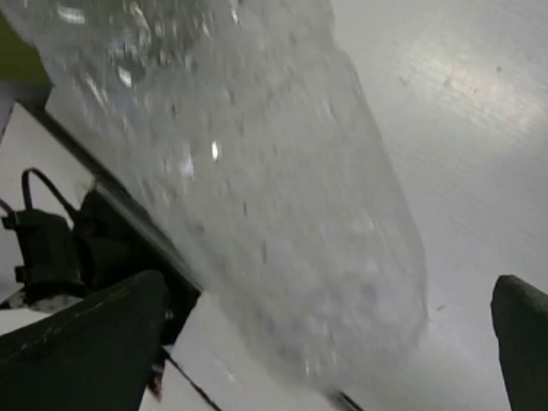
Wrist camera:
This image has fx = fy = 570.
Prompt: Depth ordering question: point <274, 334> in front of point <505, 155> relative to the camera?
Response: No.

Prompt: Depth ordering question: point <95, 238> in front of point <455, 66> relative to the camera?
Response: No.

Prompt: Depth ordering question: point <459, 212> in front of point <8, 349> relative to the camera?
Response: No.

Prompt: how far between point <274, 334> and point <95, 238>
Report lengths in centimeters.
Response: About 21.1 cm.

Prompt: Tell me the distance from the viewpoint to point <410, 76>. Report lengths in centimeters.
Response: The camera is 43.6 cm from point <410, 76>.

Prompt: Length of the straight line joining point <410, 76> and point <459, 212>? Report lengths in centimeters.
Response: Around 11.3 cm.

